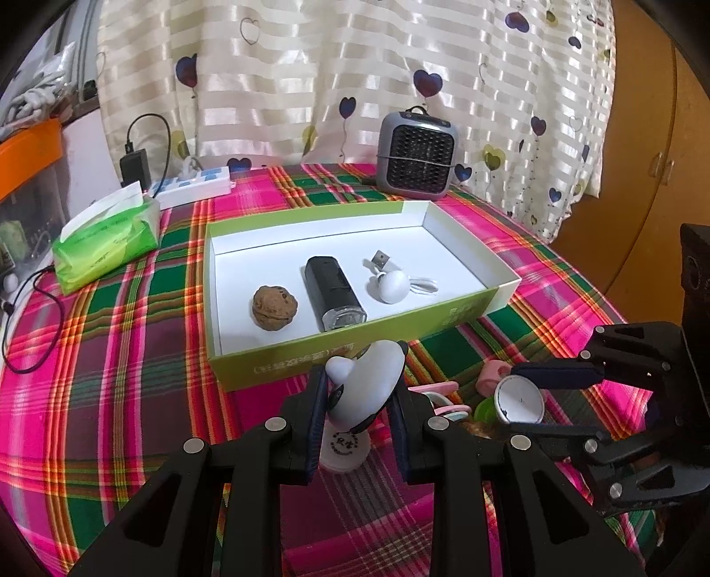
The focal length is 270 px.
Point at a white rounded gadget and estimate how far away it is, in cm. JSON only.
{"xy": [360, 397], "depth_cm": 9.5}
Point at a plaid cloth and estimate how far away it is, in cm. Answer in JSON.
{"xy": [127, 385], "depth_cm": 12.8}
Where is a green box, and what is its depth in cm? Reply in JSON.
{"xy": [282, 233], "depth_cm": 24.7}
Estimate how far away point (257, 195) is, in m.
0.348
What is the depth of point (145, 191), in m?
0.292
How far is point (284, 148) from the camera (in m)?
0.436
